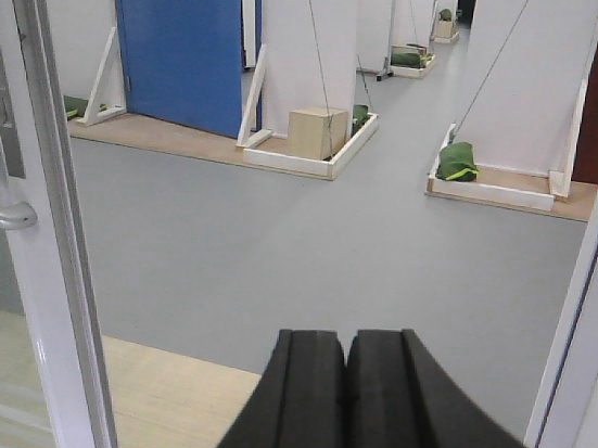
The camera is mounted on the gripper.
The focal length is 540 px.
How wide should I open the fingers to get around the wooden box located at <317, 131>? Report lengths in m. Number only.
0.293
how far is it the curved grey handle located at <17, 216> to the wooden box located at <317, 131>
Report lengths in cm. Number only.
233.7
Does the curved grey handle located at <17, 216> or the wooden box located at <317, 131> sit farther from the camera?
wooden box
